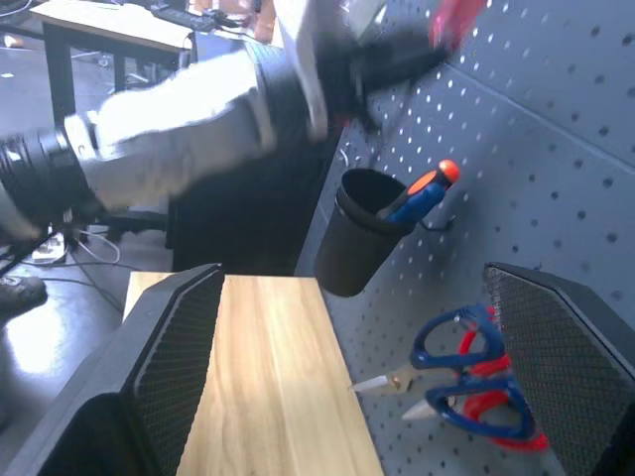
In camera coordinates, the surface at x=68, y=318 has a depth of 140.3cm.
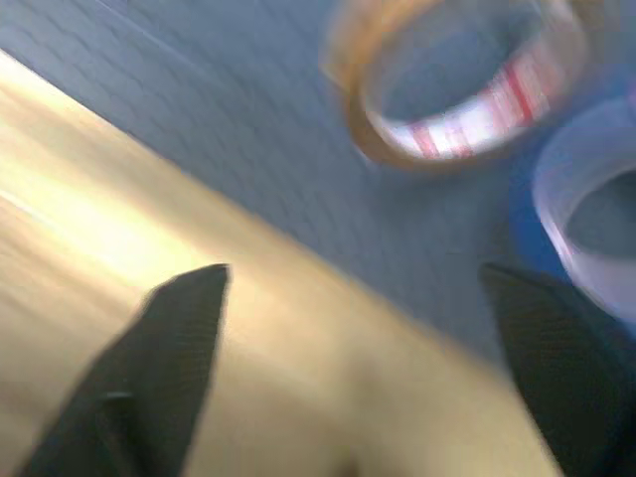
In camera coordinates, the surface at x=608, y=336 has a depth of 6.3cm.
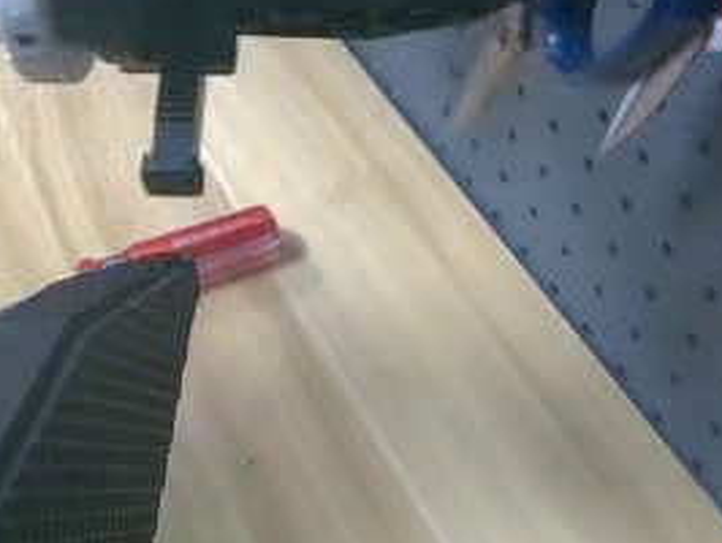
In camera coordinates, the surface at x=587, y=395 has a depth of 41.3cm.
